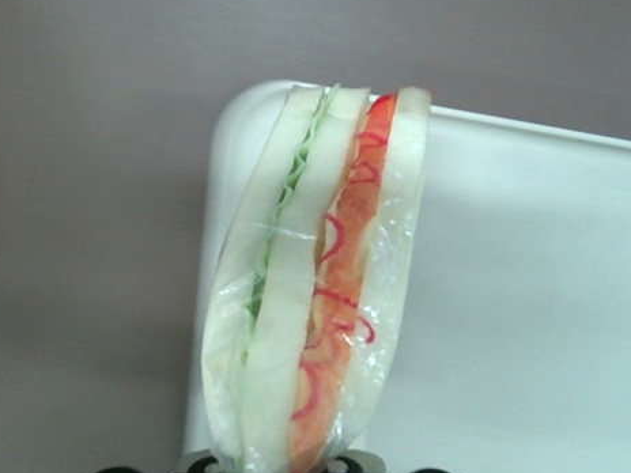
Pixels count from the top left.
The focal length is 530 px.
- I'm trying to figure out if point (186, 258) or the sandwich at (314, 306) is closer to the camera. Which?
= sandwich at (314, 306)
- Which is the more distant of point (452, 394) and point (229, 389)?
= point (452, 394)
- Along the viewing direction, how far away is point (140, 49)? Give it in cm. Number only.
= 25.2
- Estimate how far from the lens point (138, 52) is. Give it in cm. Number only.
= 25.2
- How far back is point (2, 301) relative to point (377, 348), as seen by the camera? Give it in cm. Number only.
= 15.9
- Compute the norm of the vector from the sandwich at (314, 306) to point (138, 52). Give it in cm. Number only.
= 18.3
